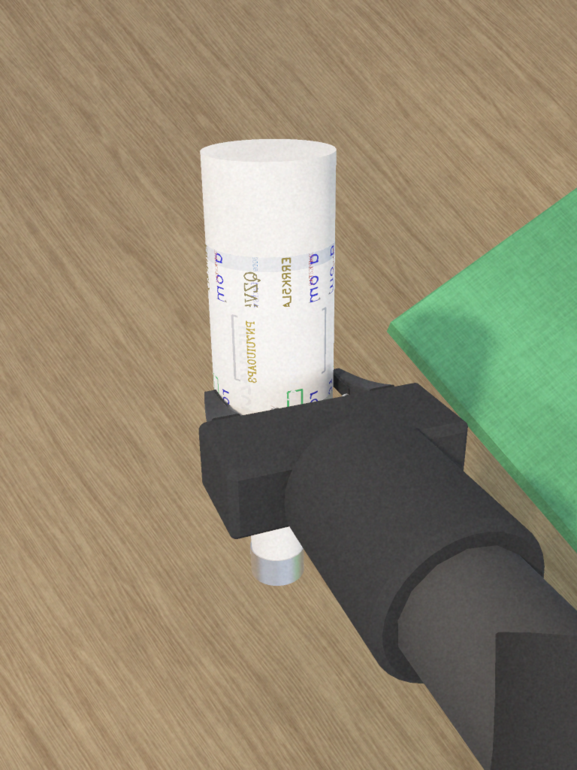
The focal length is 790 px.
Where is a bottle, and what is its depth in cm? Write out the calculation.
Position in the image: (271, 291)
Opposite edges: (207, 277), (333, 277)
Size in the image = 333 − 207 = 126 px
True size ≈ 5.8 cm
Distance = focal length × true size / size in the image = 790 × 5.8 / 126 = 36.4 cm
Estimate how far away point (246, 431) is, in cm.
32.3
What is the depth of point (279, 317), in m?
0.351
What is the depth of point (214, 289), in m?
0.360
